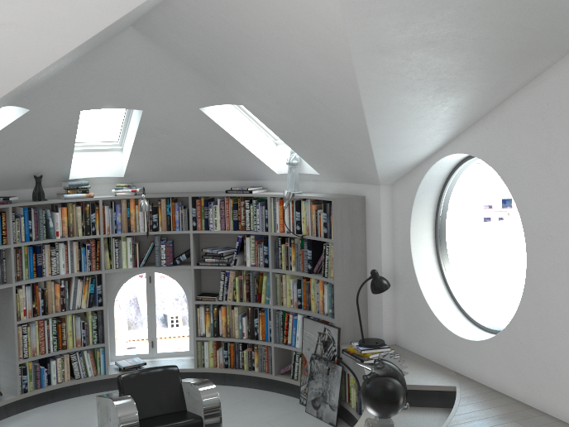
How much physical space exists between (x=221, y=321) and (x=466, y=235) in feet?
55.7

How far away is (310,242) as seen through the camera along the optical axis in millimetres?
7217

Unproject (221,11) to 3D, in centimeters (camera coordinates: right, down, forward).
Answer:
(-39, -125, 450)

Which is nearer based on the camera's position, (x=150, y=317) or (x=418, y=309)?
(x=418, y=309)

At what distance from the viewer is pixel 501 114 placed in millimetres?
5260

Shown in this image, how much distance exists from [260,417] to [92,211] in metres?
2.70

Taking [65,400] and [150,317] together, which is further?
[150,317]

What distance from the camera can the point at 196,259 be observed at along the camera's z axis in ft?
26.2

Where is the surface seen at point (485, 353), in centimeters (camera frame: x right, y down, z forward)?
(153, 107, 565)

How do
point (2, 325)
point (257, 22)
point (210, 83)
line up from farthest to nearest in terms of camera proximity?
point (2, 325) > point (210, 83) > point (257, 22)

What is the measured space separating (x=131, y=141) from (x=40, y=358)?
92.9 inches

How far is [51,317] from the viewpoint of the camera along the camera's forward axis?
7646 mm

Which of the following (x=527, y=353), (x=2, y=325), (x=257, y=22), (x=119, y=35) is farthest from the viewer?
(x=2, y=325)

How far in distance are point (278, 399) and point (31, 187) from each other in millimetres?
3335

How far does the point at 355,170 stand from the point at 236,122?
4.45 feet

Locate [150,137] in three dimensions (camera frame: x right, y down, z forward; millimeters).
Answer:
(-1339, -759, 7320)

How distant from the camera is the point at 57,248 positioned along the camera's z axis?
7.57 m

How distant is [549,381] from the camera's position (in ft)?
16.5

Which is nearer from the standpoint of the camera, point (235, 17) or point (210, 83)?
point (235, 17)

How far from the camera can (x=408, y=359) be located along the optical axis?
637 cm

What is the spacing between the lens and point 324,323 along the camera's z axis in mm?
7012

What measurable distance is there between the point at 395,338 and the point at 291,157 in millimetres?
2030

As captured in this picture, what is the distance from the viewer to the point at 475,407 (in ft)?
17.1
